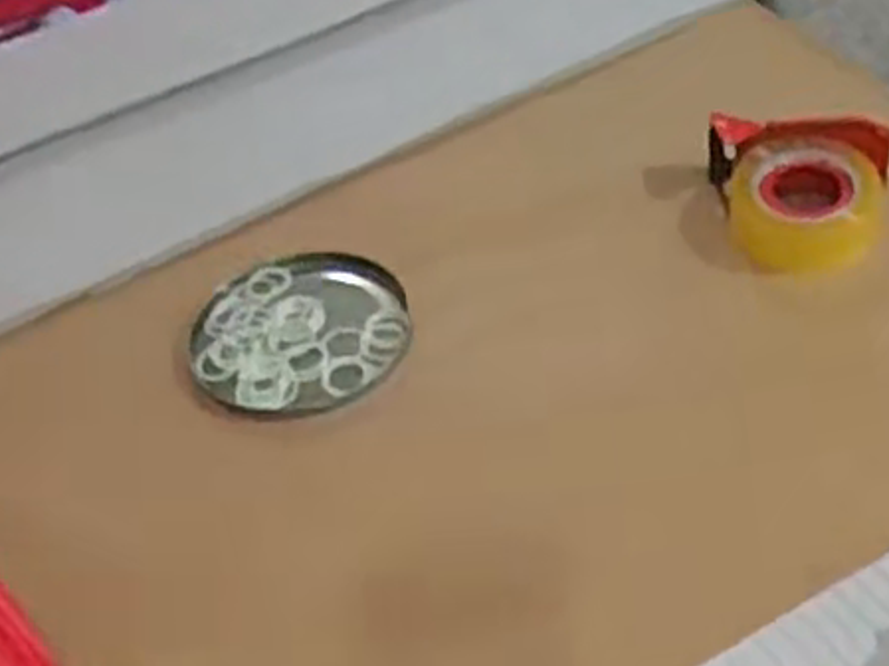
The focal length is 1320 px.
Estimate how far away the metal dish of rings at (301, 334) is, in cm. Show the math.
Edges: (189, 334), (411, 333)
True size ≈ 16.9 cm
Apparent size = √((411 - 189)² + (334 - 333)²) = 222 px
Distance = focal length · true size / apparent size = 1320 · 16.9 / 222 = 100.5 cm
